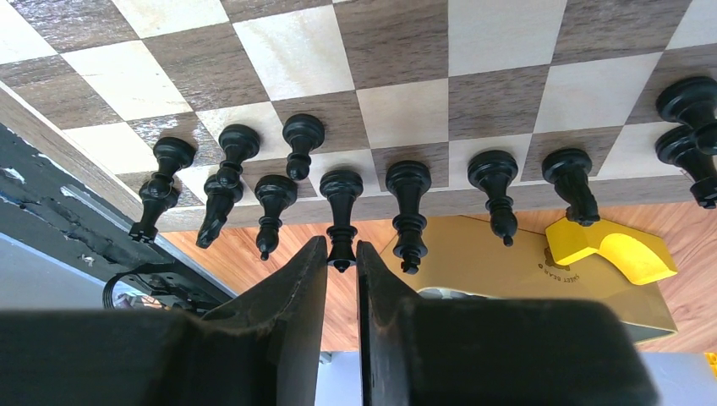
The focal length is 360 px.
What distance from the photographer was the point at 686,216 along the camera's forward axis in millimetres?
214

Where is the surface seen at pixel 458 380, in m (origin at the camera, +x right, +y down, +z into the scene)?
(0.009, 0.015, 0.030)

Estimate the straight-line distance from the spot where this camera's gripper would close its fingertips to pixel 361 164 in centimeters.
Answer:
3.5

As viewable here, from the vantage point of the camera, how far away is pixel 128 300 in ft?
1.301

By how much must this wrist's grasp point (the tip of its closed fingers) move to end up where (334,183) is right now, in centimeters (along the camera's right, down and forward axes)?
(-0.3, -2.5, 0.9)

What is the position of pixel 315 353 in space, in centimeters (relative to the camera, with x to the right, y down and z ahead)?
(-1.2, 4.7, 11.1)

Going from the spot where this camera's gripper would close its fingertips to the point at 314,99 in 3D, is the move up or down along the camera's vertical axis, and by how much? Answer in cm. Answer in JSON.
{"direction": "up", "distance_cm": 5.4}

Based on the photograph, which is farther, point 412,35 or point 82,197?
point 82,197

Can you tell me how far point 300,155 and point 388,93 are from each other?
0.037 m

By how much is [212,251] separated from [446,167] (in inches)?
8.34

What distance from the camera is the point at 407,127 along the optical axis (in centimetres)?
13.5

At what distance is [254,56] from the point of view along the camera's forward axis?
11.4 cm

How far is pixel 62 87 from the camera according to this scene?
0.421 feet

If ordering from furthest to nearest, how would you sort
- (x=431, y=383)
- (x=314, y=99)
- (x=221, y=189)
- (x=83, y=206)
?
1. (x=83, y=206)
2. (x=221, y=189)
3. (x=314, y=99)
4. (x=431, y=383)

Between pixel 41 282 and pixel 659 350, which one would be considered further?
pixel 659 350

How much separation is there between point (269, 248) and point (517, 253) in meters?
0.155

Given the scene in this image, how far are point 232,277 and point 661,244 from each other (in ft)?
1.079

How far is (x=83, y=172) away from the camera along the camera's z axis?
17.1cm

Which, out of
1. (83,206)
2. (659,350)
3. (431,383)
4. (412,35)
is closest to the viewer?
(431,383)

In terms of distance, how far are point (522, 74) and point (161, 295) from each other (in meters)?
0.380

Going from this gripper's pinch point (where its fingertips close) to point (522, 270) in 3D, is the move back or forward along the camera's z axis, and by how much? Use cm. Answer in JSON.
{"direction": "forward", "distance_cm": 6.9}

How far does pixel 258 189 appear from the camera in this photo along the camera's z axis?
0.535 ft

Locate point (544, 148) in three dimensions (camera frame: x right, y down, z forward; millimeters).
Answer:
(74, -20, 140)

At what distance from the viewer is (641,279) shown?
9.21 inches

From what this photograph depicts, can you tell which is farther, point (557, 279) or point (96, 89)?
point (557, 279)

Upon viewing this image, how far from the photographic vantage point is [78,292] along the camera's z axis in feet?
1.264

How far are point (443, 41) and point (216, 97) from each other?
0.079 metres
